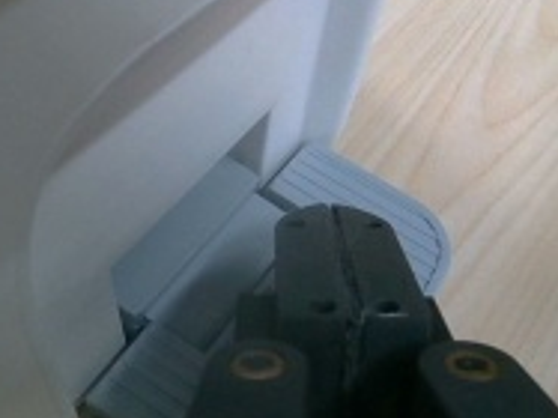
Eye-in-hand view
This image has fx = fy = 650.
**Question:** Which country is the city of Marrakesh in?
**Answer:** Morocco

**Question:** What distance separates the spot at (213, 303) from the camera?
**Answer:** It's 10.5 centimeters away.

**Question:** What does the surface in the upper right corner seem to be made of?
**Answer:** Wood, or a wood-look material

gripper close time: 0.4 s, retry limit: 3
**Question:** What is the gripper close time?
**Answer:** The gripper close time is 0.4 s.

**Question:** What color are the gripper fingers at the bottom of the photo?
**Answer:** The gripper fingers are black.

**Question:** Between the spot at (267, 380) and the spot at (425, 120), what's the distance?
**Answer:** approx 11.2 centimeters

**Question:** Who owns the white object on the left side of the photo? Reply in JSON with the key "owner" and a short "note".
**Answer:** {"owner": null, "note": "The photo doesn't show who owns it, so I can't tell."}

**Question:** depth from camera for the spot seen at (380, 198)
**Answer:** 12.8 centimeters from the camera.

